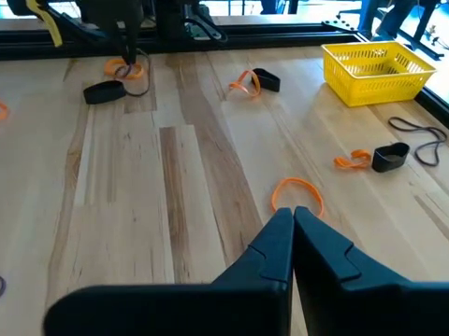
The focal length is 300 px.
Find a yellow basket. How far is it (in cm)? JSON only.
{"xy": [376, 77], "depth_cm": 43.5}
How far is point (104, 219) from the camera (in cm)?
28.7
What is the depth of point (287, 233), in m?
0.08
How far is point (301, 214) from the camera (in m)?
0.10
